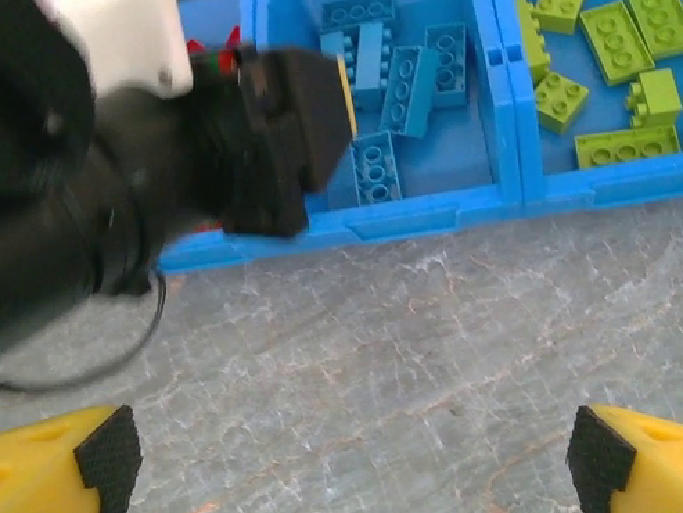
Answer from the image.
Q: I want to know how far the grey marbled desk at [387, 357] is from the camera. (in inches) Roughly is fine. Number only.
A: 15
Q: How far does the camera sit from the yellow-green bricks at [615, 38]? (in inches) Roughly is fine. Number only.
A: 15
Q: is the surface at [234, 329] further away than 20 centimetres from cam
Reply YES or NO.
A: YES
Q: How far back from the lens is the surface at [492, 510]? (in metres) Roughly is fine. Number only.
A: 0.33
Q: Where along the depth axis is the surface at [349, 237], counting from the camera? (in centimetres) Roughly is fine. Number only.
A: 37
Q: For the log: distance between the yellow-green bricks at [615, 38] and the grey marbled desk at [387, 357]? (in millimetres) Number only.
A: 289
